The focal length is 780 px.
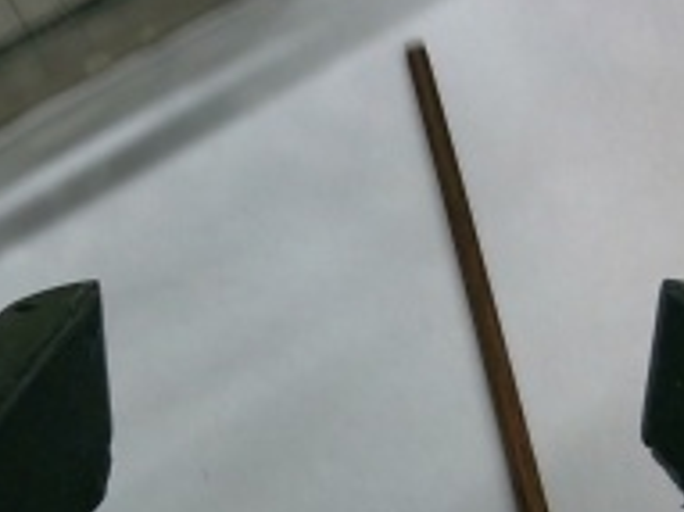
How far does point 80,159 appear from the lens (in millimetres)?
176

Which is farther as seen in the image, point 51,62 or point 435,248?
point 435,248

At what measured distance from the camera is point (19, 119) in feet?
0.573

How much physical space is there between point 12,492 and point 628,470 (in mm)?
142

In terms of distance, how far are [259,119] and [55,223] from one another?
52mm

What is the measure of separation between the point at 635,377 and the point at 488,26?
9.0 cm

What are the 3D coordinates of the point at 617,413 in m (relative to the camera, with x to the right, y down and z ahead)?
(0.062, 0.035, 0.175)

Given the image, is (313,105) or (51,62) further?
(313,105)

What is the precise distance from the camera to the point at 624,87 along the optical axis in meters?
0.190

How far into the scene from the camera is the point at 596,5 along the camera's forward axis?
0.635 ft

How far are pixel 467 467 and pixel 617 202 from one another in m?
0.071

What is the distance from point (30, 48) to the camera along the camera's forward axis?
5.88 inches

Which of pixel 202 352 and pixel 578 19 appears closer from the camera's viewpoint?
pixel 202 352

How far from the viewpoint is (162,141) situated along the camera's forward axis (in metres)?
0.178

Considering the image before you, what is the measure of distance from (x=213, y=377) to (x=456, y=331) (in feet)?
0.182

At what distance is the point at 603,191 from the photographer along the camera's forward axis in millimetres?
185

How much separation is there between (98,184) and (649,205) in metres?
0.128

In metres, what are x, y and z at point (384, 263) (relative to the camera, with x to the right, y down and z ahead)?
(0.010, 0.002, 0.177)

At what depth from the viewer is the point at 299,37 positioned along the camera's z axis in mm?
186

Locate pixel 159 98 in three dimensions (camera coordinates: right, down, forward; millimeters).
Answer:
(-43, -37, 180)

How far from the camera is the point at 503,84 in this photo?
188 mm
